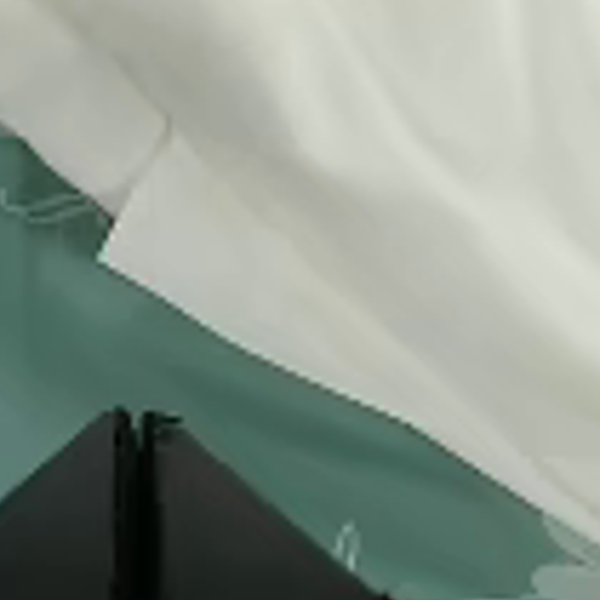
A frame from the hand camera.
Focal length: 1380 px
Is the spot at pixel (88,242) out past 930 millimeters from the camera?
No.

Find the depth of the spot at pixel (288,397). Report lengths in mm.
403 millimeters.

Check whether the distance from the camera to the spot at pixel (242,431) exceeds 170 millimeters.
Yes.

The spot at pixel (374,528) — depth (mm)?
414 millimeters.

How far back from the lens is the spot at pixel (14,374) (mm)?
355 millimeters.

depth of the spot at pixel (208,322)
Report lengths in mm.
368 millimeters.

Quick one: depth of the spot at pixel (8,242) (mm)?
359 millimeters.

